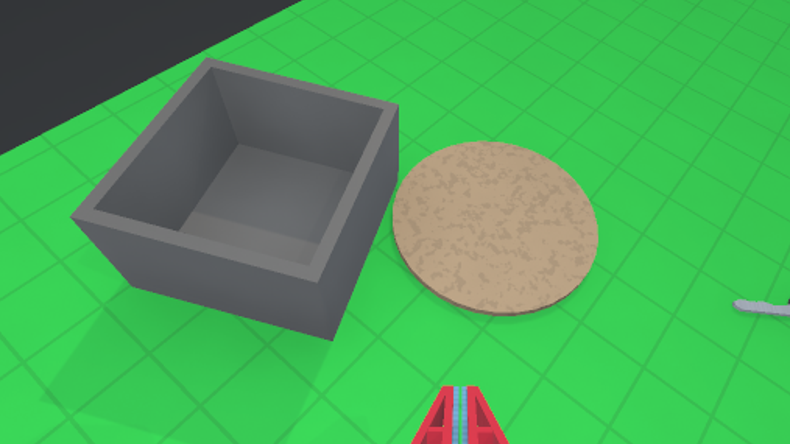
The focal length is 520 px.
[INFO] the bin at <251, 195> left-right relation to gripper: left
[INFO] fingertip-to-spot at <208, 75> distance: 185 millimeters
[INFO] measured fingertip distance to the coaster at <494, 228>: 131 millimeters
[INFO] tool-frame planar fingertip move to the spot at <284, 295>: 65 millimeters left and 10 millimeters up
